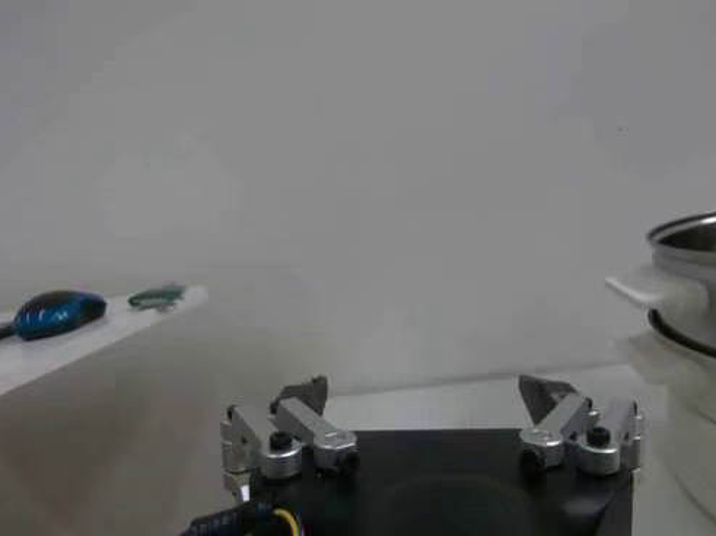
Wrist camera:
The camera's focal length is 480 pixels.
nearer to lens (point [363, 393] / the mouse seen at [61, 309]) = mouse seen at [61, 309]
